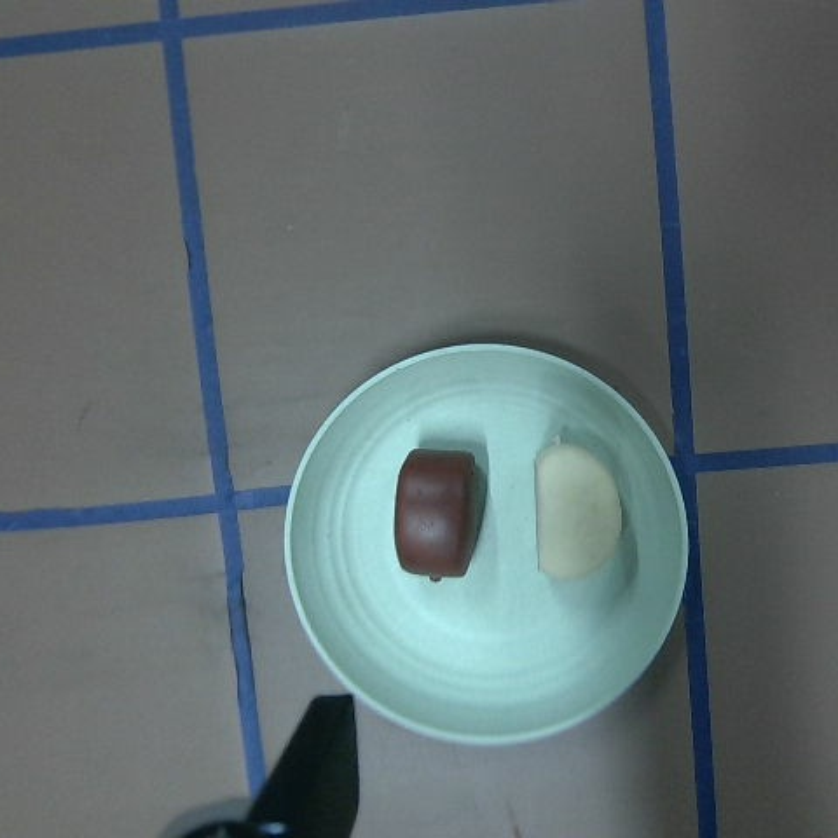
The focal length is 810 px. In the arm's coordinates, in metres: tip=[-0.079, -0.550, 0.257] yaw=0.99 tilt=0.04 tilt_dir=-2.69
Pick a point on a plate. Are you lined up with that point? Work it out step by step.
Plate: pixel (505, 653)
Going straight down, the gripper lands at: (576, 499)
Gap right in the image ≈ -0.038 m
Gap up in the image ≈ -0.090 m
Image right, in the arm's axes = (cos(yaw), sin(yaw)) = (cos(0.99), sin(0.99)) = (0.549, 0.836)
Image up, in the arm's axes = (-sin(yaw), cos(yaw)) = (-0.836, 0.549)
Move = gap right * image right + gap up * image up = -0.038 * (0.549, 0.836) + (-0.090) * (-0.836, 0.549) = (0.054, -0.081) m
Goal = tip + move = (-0.079, -0.550) + (0.054, -0.081) = (-0.025, -0.631) m
Length of the move = sqrt(0.054^2 + (-0.081)^2) = 0.097 m
Lined up (within 0.02 m)? 0.097 >= 0.02, so no
